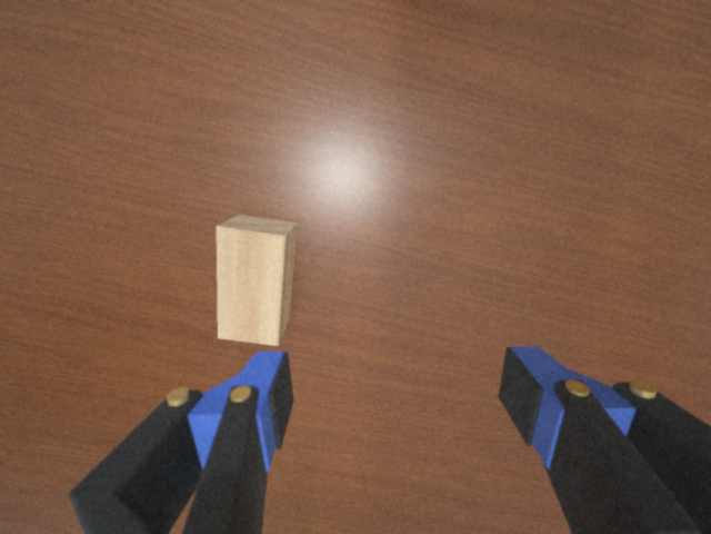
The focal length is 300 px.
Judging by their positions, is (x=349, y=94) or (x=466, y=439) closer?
(x=349, y=94)

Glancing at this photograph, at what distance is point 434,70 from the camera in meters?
0.133

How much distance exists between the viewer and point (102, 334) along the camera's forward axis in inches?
7.14

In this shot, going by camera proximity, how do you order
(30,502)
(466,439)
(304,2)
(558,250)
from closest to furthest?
(304,2) → (558,250) → (466,439) → (30,502)

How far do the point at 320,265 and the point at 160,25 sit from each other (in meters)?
0.126

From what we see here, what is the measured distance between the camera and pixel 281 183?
15.0 cm

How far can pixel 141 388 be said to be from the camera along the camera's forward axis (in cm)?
19.6

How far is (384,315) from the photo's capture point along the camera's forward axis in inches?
6.91

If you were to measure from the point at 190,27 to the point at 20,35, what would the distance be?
0.243 ft

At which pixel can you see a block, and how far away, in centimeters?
[254, 278], 13.7 centimeters

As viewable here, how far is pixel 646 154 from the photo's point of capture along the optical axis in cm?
14.4

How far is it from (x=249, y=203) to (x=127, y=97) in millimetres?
69

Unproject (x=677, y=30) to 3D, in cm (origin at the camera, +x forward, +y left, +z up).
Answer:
(12.7, -13.6, 10.0)

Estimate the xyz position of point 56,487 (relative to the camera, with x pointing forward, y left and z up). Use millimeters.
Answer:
(229, 229, -168)

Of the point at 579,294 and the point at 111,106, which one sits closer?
the point at 111,106

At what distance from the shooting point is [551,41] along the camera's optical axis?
0.423 ft

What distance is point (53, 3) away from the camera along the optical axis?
0.126 metres
